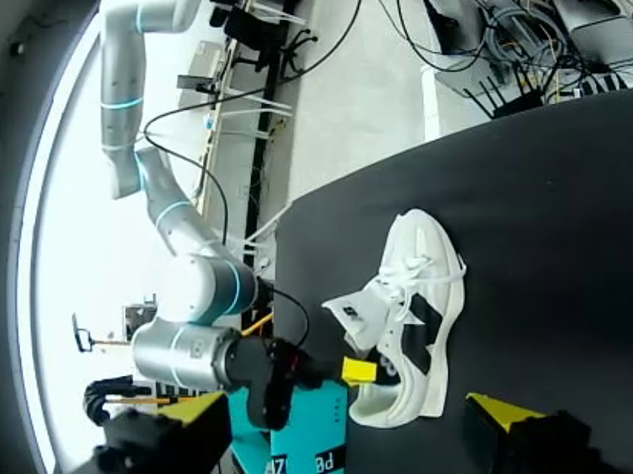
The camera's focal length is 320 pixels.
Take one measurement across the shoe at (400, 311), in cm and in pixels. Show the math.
True size ≈ 22.8 cm
Endpoints: (385, 249), (425, 414)
Size in the image = √((425 − 385)² + (414 − 249)²) = 170 px
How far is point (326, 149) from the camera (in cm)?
225.6
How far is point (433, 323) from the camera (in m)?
0.381
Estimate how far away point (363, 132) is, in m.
1.873
